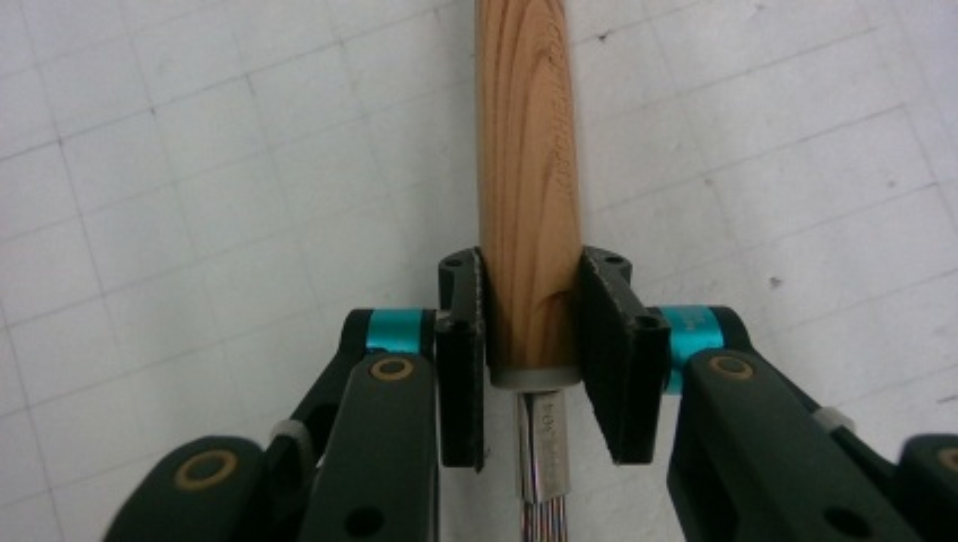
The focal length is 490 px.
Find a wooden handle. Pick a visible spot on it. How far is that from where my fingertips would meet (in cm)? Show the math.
Where the fingertips would meet: pixel (517, 299), depth ≈ 11.2 cm
Wooden handle: pixel (529, 233), depth ≈ 8.4 cm
Ahead = object depth - fingertip depth = 8.4 - 11.2 = -2.8 cm
Right of the fingertips ≈ 0.0 cm
Down from the fingertips ≈ -1.3 cm
Total distance = √(ahead² + right² + down²) = √((-2.8)² + 0.0² + (-1.3)²) = 3.1 cm
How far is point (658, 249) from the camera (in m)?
0.111
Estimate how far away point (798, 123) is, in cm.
11.3
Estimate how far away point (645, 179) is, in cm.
11.3
